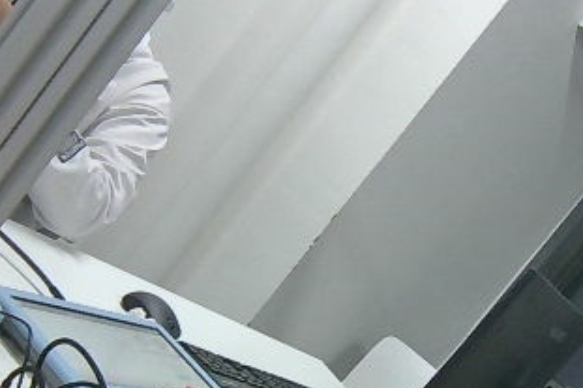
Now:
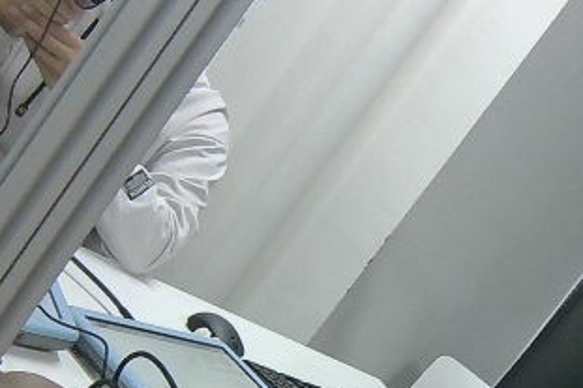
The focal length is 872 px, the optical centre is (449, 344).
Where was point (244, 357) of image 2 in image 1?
[180, 338]
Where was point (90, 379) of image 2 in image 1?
[14, 364]
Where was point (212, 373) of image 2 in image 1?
[145, 357]
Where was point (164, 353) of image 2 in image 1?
[94, 335]
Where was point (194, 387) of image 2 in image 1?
[124, 371]
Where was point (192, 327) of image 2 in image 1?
[126, 306]
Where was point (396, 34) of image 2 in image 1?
[347, 8]
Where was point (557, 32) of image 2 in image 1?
[510, 14]
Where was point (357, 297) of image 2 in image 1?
[302, 275]
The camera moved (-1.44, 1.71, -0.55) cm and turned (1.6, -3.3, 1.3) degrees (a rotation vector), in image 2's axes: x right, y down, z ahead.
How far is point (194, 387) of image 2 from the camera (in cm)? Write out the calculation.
In image 1: (124, 371)
Lens distortion: small
Corrected for the turn = (124, 371) rotated by (-1.6, 3.3, -1.3) degrees = (181, 401)
Shift in y = 401 - 387 = 14 px
Pixels from centre = 401 - 344 = 57 px
Depth = (focal length * move down - pixels from centre * move ahead) / shift = (872 * 1.71 - 57 * (-0.55)) / 14 = (1491.12 - (-31.35)) / 14 = 1522.47 / 14 = 108.7 cm
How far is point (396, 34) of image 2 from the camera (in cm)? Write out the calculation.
In image 1: (347, 8)
Lens distortion: small
Corrected for the turn = (347, 8) rotated by (-1.6, 3.3, -1.3) degrees = (391, 39)
Shift in x = 391 - 396 = -5 px, too small to triangulate
Estimated depth: about 263.6 cm
